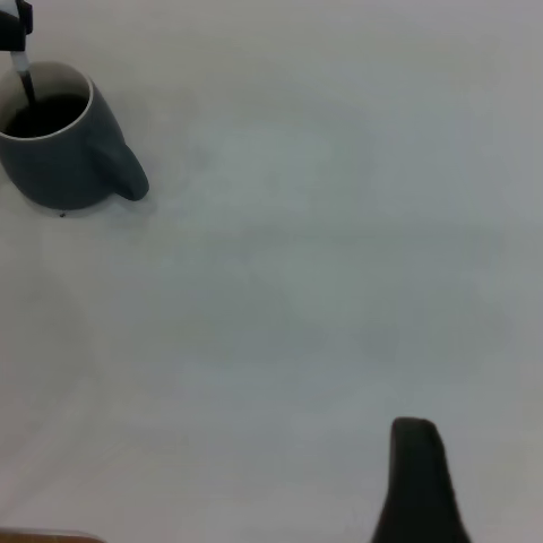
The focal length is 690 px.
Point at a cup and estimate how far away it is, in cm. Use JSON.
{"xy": [68, 169], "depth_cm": 52.8}
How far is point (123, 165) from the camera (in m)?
0.54
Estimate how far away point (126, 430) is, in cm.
47.9
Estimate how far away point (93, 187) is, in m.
0.56
